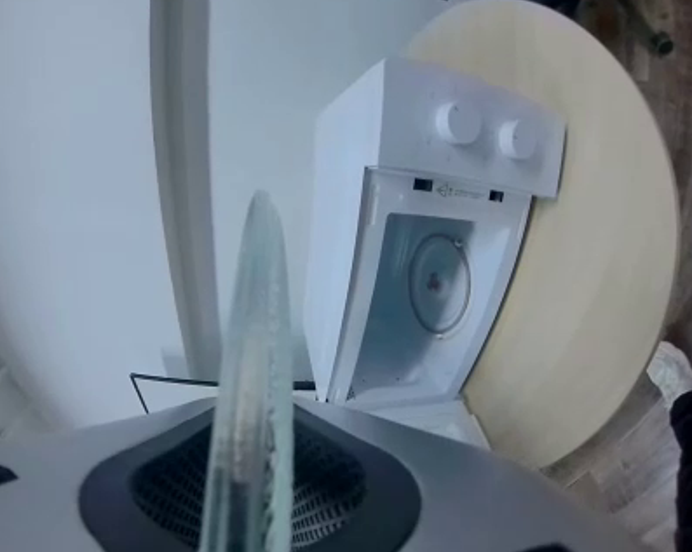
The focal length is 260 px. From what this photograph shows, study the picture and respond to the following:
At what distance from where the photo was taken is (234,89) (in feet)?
2.34

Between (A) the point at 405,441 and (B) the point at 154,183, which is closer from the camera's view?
(A) the point at 405,441

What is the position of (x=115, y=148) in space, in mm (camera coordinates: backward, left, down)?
(-584, 715, -432)

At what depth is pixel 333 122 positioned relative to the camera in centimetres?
34.4

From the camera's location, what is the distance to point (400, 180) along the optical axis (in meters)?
0.26

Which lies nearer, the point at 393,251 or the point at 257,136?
the point at 393,251

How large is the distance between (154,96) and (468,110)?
87.1 centimetres

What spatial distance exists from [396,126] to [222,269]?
1.00 m

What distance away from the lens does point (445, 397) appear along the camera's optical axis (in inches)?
16.98

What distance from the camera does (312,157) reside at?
898mm

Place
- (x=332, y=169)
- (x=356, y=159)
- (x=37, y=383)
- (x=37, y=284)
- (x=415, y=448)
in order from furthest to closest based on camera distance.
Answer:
(x=37, y=383), (x=37, y=284), (x=332, y=169), (x=356, y=159), (x=415, y=448)

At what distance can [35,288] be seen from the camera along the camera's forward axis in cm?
67.4

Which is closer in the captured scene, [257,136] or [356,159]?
[356,159]

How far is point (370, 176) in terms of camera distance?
9.92 inches

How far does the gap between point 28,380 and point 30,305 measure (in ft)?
2.84

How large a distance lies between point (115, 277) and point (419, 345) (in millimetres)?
1094

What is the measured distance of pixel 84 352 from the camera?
0.91 metres

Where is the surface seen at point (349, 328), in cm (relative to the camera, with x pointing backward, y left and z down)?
(-31.9, -0.5, 6.3)

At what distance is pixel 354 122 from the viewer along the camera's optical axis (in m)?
0.26

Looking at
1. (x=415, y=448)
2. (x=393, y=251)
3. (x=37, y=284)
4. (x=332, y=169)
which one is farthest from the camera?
(x=37, y=284)

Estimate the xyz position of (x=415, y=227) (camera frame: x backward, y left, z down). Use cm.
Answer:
(-54.9, -14.4, -9.8)

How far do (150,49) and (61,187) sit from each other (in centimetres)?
59.4

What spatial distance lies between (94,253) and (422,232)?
3.682 ft
